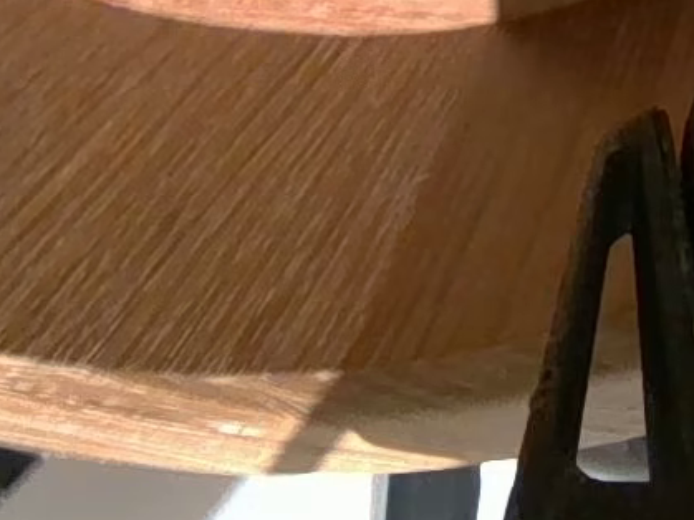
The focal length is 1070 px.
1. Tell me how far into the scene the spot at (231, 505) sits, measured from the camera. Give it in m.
About 0.272 m
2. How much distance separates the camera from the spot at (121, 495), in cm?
About 27.2 cm
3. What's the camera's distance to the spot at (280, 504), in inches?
About 11.9 in
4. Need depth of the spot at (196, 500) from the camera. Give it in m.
About 0.270 m
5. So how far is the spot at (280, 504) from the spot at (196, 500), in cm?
About 3.9 cm
